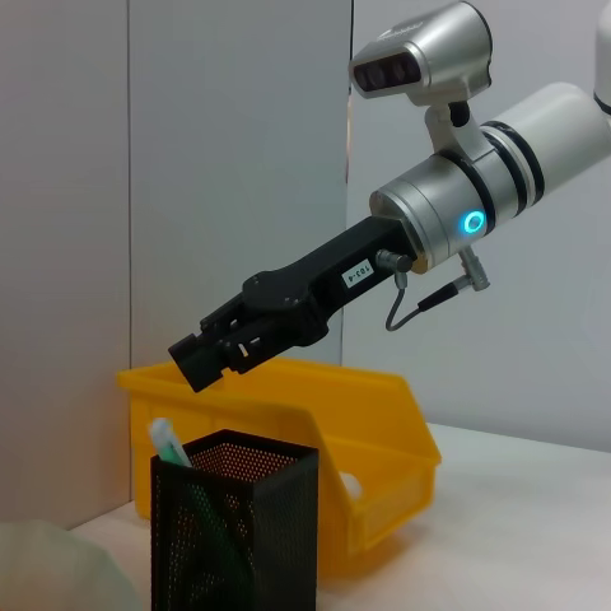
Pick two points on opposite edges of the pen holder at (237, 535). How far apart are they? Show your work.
Physical span: about 9.7 cm
Edges: (150, 520), (317, 520)
Span in the image = 317 - 150 = 167 px
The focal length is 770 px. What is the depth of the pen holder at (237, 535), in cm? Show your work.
Depth = focal length * physical span / span in the image = 770 * 9.7 / 167 = 44.7 cm
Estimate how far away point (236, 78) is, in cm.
74.2
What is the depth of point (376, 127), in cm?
94.6
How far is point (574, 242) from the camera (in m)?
0.86
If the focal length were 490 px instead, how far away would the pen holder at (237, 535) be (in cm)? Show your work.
Depth = focal length * physical span / span in the image = 490 * 9.7 / 167 = 28.5 cm
